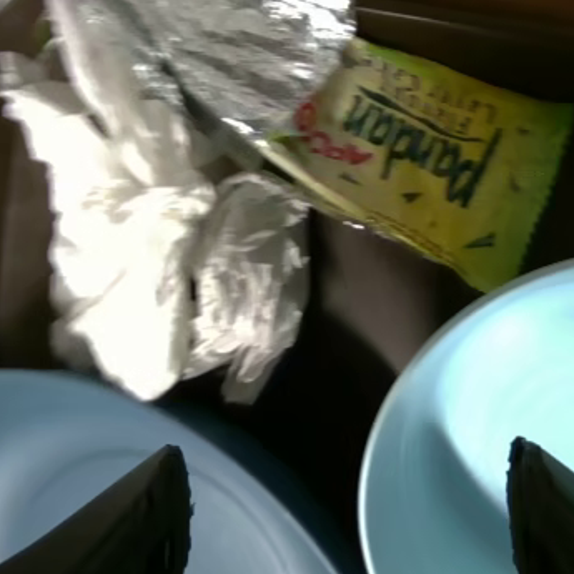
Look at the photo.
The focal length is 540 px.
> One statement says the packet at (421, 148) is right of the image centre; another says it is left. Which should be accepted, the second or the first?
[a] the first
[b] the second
a
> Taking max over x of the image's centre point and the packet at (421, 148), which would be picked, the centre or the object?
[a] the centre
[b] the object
b
